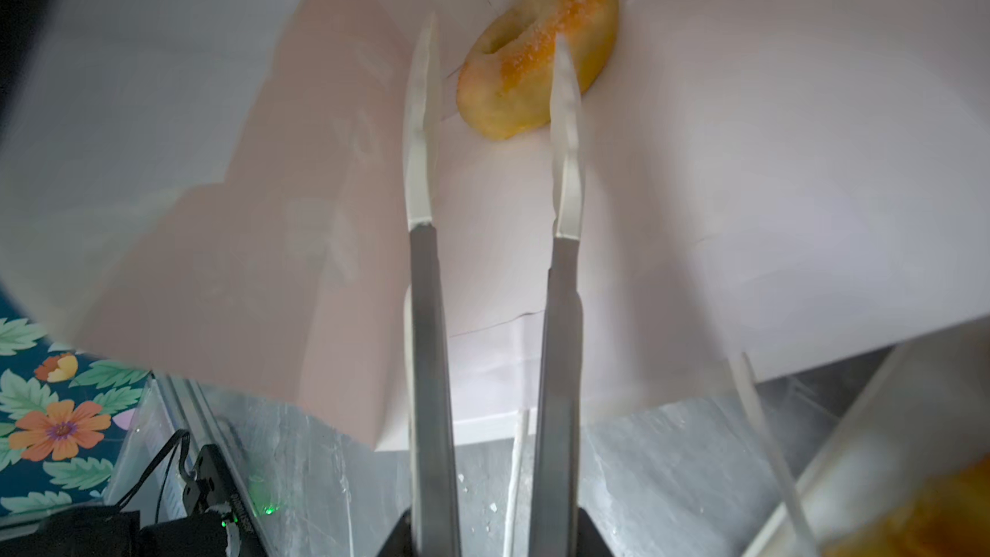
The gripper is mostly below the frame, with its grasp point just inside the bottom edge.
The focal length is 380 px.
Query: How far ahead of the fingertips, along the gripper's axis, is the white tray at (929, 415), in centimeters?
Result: 4.1cm
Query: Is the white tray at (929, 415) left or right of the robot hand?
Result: right
